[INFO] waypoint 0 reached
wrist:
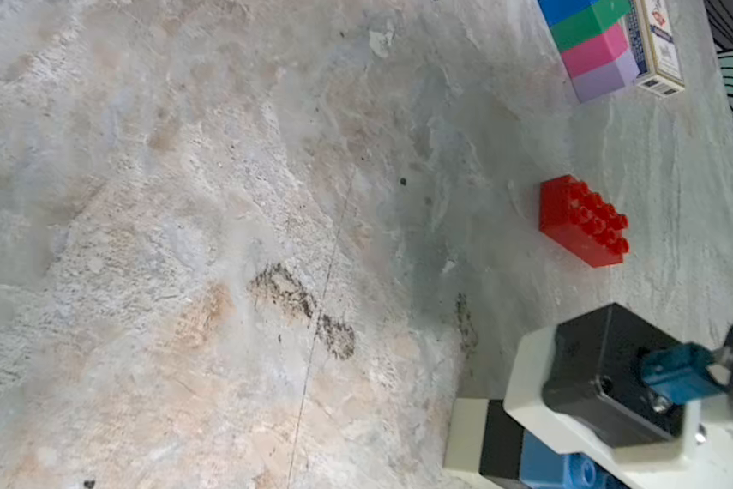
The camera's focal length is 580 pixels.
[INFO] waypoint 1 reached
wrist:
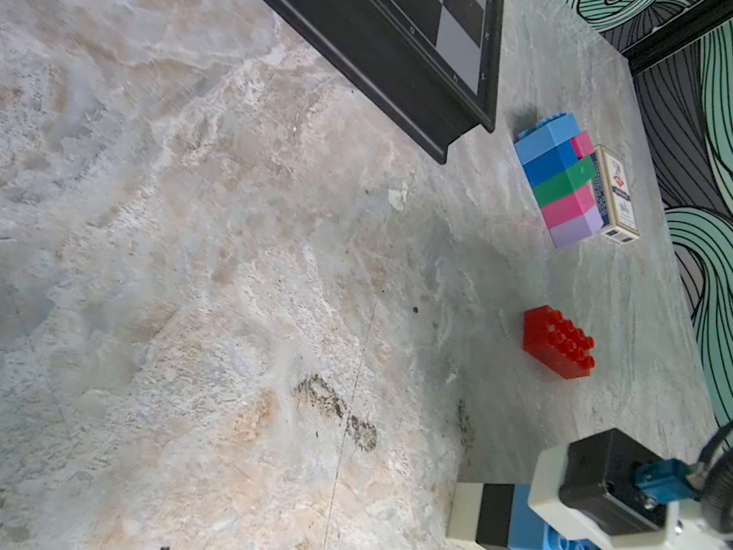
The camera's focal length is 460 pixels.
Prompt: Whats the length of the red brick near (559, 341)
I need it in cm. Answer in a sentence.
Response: At full length, the red brick near (559, 341) measures close to 7.1 cm.

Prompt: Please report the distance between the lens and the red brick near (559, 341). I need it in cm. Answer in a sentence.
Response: In camera coordinates, the red brick near (559, 341) has a depth of 34.6 cm.

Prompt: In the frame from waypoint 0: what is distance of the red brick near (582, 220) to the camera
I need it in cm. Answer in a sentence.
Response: The camera is separated from the red brick near (582, 220) by 34.7 cm.

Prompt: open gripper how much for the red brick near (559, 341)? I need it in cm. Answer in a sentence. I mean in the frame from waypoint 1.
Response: Side to side, the width of the red brick near (559, 341) is about 3.8 cm.

